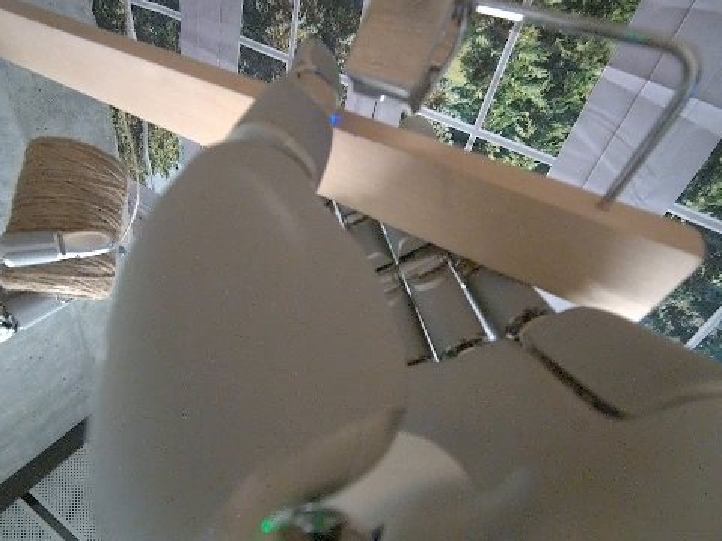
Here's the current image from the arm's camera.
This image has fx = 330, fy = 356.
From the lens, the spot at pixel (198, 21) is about sixty-four centimetres away.
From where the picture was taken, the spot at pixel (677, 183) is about forty-four centimetres away.
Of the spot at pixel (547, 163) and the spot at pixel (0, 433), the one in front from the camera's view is the spot at pixel (547, 163).
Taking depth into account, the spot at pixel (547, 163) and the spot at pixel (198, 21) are sixty-seven centimetres apart.
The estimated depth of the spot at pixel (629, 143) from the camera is forty-five centimetres.
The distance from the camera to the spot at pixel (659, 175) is forty-five centimetres.
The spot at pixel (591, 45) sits forty-three centimetres from the camera.
